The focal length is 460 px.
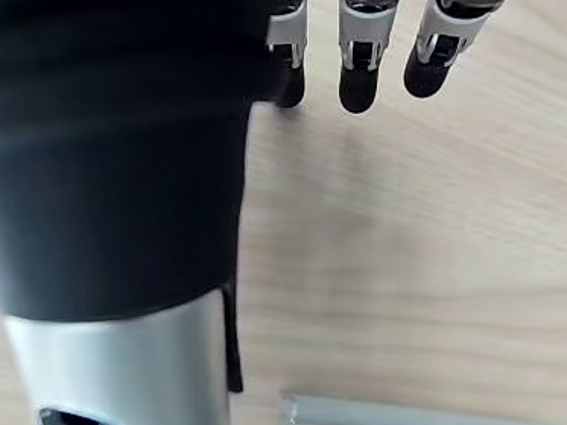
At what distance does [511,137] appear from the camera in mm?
259

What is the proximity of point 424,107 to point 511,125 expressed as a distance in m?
0.060

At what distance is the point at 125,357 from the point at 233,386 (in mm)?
28

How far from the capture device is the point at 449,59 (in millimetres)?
169

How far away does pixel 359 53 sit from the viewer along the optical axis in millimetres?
165

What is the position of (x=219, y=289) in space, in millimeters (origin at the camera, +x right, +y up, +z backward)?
(-9, -11, -64)

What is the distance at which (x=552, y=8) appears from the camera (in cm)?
28.1

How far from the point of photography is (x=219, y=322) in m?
0.067

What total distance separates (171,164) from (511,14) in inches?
11.22

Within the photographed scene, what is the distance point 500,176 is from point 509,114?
3.8cm

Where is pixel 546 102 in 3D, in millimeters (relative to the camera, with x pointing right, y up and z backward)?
(156, 65, -271)

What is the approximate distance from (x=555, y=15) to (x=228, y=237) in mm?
305

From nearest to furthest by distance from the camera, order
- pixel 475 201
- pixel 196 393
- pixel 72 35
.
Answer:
pixel 72 35 < pixel 196 393 < pixel 475 201

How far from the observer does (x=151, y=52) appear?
4.6 cm

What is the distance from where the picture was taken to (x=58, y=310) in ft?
0.176

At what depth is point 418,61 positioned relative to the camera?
178 mm

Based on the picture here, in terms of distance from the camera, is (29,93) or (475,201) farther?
(475,201)

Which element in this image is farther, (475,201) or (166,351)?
(475,201)

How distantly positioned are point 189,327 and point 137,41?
0.034 metres

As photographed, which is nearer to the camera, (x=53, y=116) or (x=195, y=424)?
(x=53, y=116)

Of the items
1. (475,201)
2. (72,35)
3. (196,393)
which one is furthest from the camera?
(475,201)

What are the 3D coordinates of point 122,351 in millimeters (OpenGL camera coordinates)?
(-19, -16, -53)

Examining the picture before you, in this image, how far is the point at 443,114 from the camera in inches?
9.63
